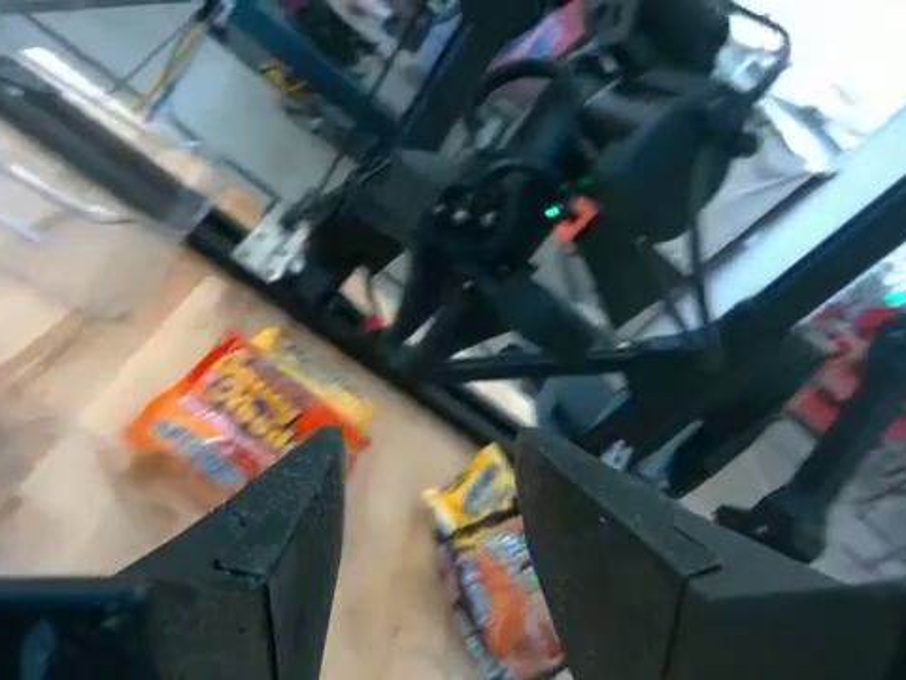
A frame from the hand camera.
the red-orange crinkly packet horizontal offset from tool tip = 4.3 in to the left
